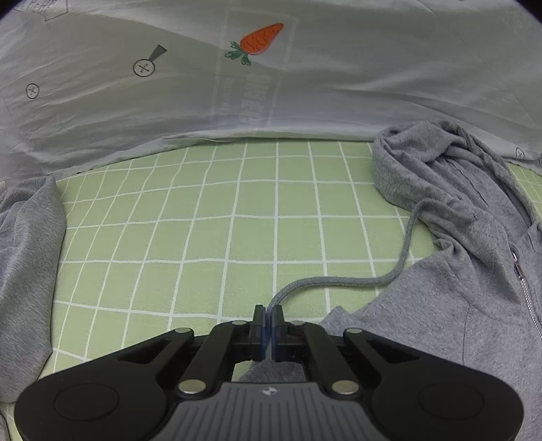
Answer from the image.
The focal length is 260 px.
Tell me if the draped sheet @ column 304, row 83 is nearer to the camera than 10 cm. no
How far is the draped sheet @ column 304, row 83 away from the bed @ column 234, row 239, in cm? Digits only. 21.6
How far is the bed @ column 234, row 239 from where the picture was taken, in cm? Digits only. 21.6
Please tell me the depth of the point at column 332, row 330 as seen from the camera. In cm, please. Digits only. 13.6
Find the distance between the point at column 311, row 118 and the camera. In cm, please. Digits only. 32.3
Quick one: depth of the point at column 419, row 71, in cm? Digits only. 26.3
